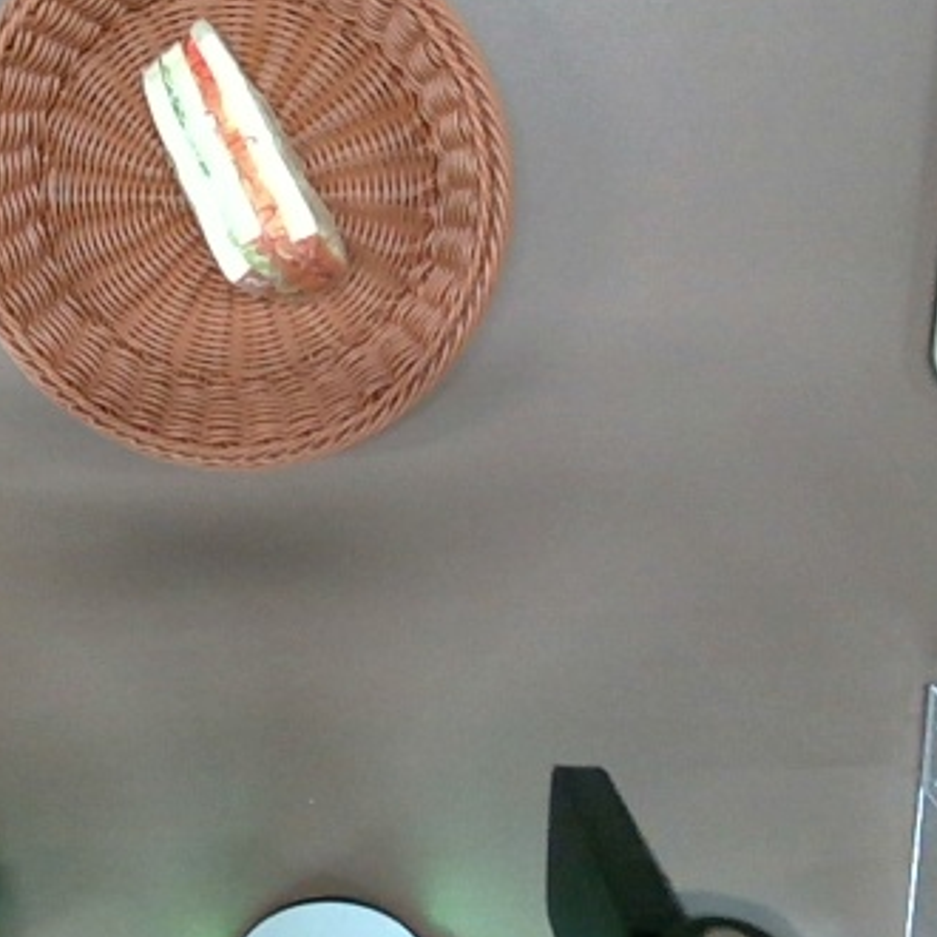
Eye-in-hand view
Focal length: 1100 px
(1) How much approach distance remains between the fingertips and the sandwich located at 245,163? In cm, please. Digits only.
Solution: 38.2
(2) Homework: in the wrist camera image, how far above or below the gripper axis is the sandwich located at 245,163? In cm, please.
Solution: up: 11.8
